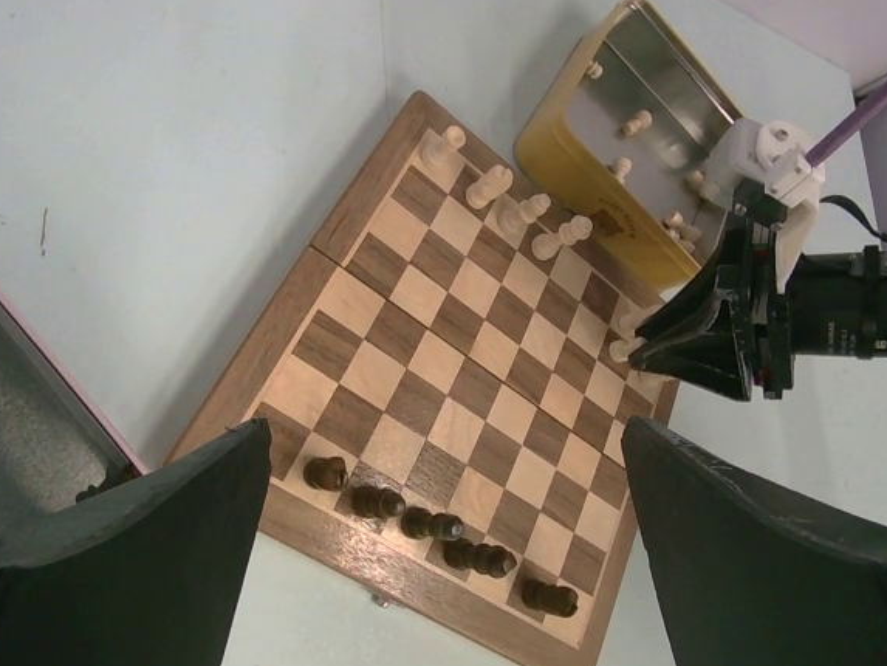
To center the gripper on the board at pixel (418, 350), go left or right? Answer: Left, no doubt.
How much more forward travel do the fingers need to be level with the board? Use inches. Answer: Estimated 5.7 inches.
